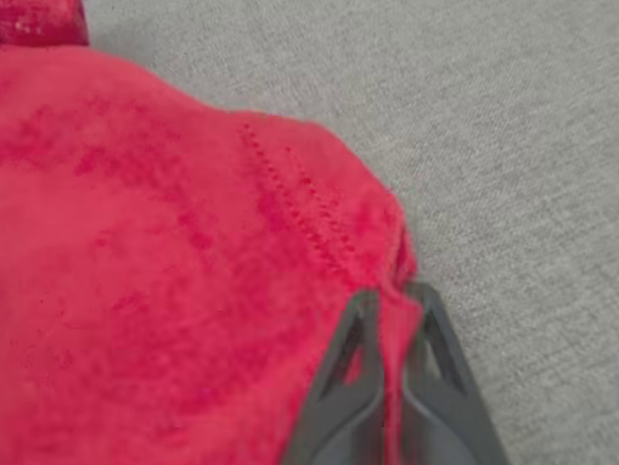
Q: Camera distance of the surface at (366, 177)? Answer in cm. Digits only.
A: 12.3
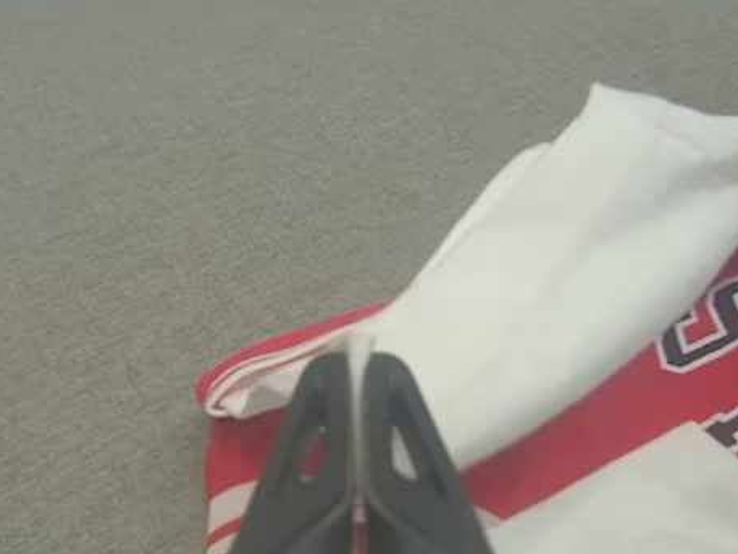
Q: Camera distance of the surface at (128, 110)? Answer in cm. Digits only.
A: 30.1
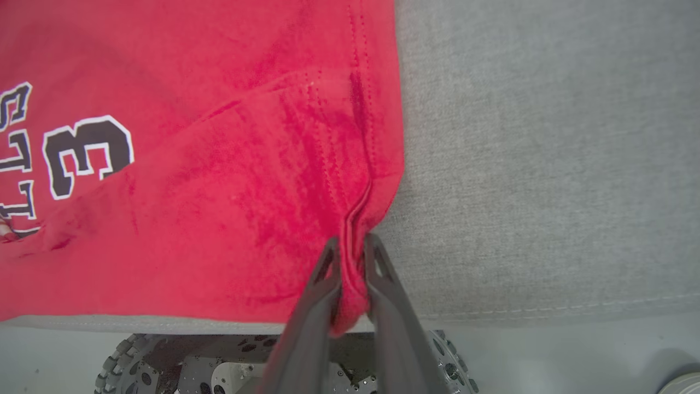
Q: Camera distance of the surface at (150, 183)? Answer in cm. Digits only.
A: 13.5
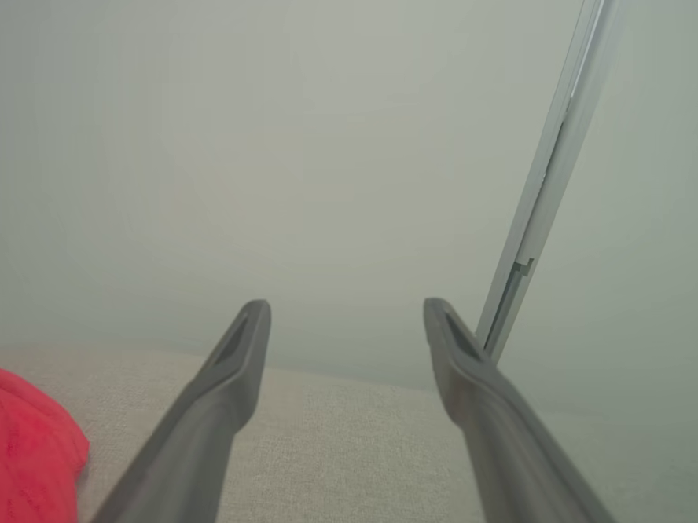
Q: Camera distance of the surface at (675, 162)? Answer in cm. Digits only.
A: 64.4
